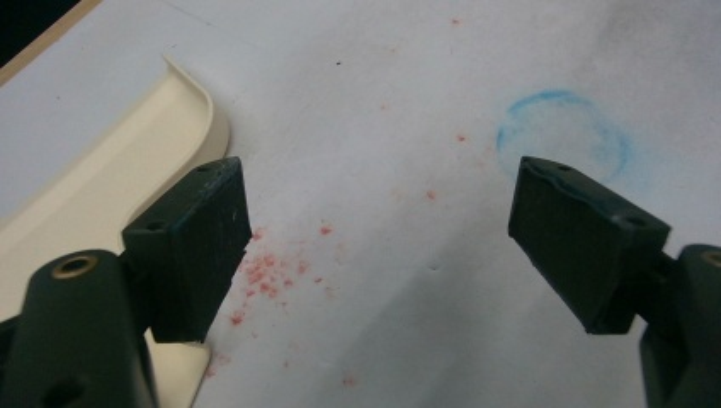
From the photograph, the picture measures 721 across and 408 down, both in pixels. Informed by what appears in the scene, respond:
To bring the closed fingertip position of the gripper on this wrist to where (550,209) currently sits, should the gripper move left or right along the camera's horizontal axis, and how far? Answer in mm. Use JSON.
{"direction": "right", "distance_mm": 41}

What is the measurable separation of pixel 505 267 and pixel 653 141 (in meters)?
0.071

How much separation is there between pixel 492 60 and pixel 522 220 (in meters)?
0.100

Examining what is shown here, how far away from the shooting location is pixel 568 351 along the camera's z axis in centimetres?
11.2

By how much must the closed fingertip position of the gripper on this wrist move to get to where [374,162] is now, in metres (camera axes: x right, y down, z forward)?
(0.002, -0.014, 0.056)

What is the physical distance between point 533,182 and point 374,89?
0.109 metres

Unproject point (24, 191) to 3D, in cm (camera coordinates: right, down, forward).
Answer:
(-21.4, -0.8, 23.3)

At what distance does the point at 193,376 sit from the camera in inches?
5.56

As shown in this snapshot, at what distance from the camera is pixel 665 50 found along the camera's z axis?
14.5 cm

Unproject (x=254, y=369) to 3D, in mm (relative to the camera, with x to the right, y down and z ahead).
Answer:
(-40, 62, 138)

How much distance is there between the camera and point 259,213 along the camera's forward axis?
17.0 centimetres

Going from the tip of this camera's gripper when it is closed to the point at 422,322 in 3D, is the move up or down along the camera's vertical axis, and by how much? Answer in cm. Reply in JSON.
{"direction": "down", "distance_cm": 4.5}

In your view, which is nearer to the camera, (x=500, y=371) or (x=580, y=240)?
(x=580, y=240)

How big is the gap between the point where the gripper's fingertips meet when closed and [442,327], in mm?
55

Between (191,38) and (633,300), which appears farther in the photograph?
(191,38)

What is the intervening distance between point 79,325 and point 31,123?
0.301 meters

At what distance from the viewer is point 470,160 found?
0.491 ft

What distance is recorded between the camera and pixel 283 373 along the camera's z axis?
0.440 ft

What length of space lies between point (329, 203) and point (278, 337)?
2.29 inches

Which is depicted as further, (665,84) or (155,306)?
(665,84)

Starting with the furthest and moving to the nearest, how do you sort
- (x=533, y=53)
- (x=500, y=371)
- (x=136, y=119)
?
(x=136, y=119) > (x=533, y=53) > (x=500, y=371)

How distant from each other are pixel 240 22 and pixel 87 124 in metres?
0.124

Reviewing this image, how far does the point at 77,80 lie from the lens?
0.277 metres

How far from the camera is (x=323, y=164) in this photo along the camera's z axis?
0.171 metres

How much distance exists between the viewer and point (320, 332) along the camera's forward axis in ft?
0.449

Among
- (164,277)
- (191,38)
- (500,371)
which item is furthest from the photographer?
(191,38)

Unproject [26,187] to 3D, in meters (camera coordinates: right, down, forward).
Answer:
(-0.213, -0.011, 0.234)
